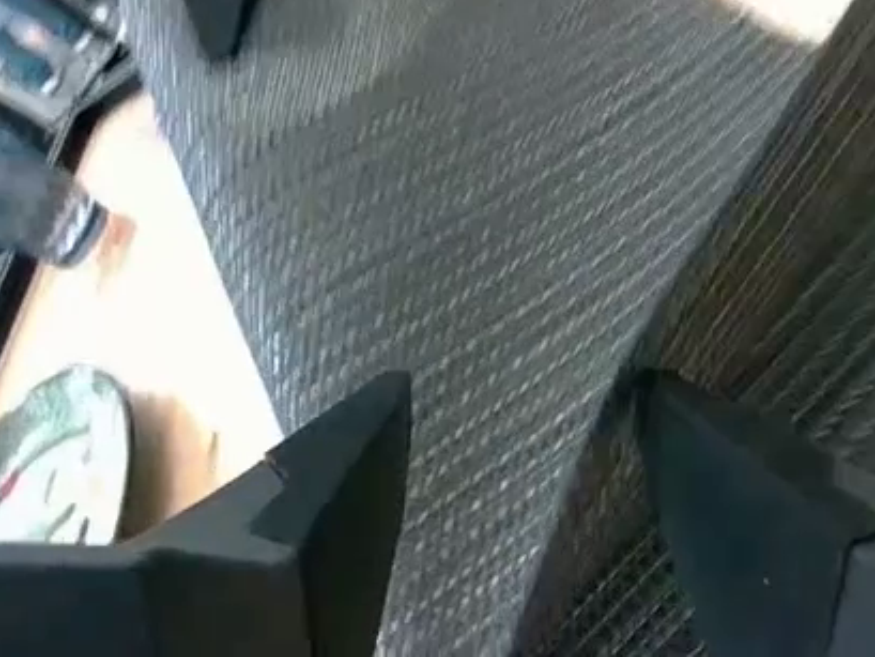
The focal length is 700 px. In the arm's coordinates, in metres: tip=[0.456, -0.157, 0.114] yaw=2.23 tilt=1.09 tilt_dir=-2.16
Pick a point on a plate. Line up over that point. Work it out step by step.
Plate: at (39, 484)
Spot straight below the gripper: (713, 563)
Gap right in the image ≈ -0.353 m
Gap up in the image ≈ 0.089 m
Image right, in the arm's axes = (cos(yaw), sin(yaw)) = (cos(2.23), sin(2.23)) = (-0.612, 0.790)
Image up, in the arm's axes = (-sin(yaw), cos(yaw)) = (-0.790, -0.612)
Move = gap right × image right + gap up × image up = -0.353 × (-0.612, 0.790) + 0.089 × (-0.790, -0.612) = (0.146, -0.333) m
Target = tip + move = (0.456, -0.157) + (0.146, -0.333) = (0.602, -0.490) m
Distance to move = √(0.146² + (-0.333)²) = 0.364 m
Lined up already (within 0.02 m)? 0.364 ≥ 0.02, so no
